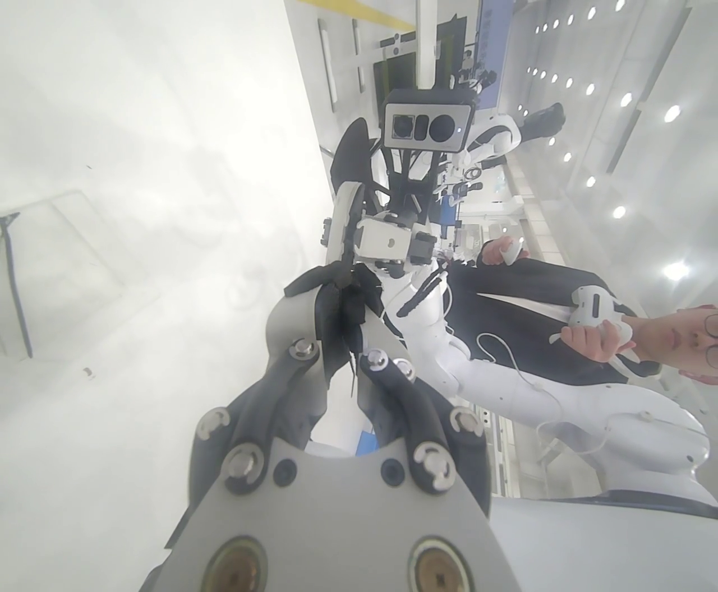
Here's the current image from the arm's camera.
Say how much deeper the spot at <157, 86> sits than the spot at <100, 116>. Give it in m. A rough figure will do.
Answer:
Approximately 0.04m
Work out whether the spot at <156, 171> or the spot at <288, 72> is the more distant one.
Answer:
The spot at <288, 72>
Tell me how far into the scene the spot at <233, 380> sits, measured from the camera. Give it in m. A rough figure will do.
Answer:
Approximately 0.36m
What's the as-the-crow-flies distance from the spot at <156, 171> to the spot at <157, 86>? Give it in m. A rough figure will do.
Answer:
Approximately 0.08m
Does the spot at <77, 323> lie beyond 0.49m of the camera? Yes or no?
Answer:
No
